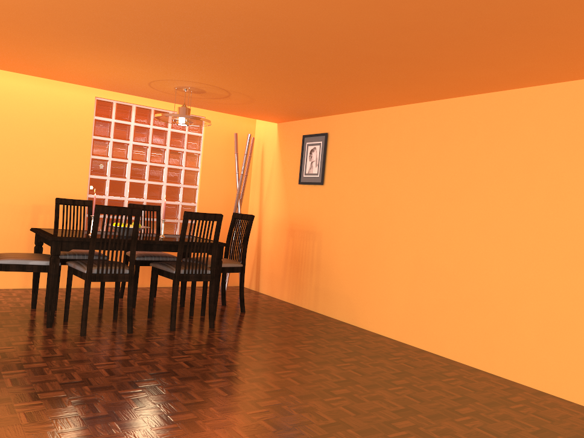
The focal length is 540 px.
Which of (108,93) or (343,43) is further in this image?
(108,93)

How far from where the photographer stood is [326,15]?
7.44 ft

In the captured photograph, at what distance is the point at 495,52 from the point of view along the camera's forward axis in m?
2.57

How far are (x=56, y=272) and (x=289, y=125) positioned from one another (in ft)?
8.69

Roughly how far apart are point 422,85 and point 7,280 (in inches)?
143

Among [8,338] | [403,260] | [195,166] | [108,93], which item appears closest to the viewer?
[8,338]

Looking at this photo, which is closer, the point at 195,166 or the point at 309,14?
the point at 309,14

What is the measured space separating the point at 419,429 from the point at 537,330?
3.75 feet

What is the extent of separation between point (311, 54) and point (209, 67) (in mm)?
787

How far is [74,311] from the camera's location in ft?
12.7

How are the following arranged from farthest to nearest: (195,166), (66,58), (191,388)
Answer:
(195,166) → (66,58) → (191,388)

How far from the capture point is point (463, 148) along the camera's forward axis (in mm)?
3495

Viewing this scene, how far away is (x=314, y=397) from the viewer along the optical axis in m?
2.55

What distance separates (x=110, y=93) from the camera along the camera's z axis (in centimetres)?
481

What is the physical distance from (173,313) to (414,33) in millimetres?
2304

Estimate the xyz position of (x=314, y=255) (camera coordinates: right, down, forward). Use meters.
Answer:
(0.19, 0.32, 4.73)

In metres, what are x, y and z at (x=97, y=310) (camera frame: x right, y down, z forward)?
(-1.44, 0.68, 3.96)

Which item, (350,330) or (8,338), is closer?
(8,338)

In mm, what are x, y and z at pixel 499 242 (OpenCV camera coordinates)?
(1253, 140, 3240)

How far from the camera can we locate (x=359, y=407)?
247cm

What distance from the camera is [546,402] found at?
279 centimetres

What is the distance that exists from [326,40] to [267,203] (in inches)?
115

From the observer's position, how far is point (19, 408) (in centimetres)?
211
